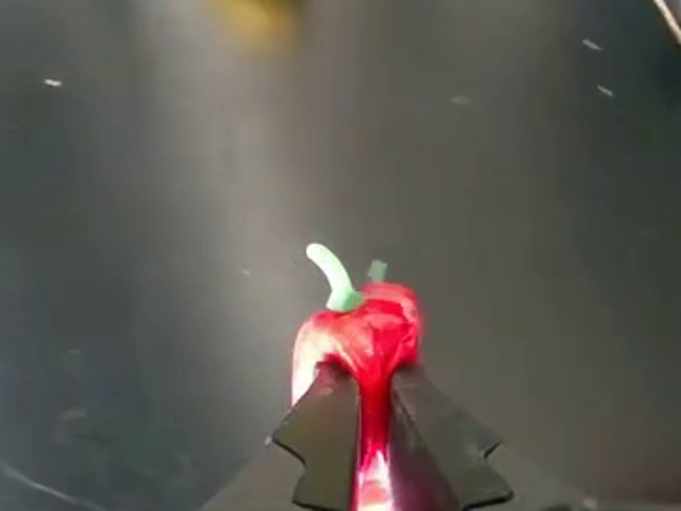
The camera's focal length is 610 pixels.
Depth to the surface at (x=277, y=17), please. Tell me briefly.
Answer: The surface at (x=277, y=17) appears at a camera distance of 35.1 cm.
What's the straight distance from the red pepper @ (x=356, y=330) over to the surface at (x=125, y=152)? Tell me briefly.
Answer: Going straight from the red pepper @ (x=356, y=330) to the surface at (x=125, y=152) covers 24.7 cm.
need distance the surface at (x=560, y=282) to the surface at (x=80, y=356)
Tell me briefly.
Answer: The distance separating the surface at (x=560, y=282) and the surface at (x=80, y=356) is roughly 22.2 cm.
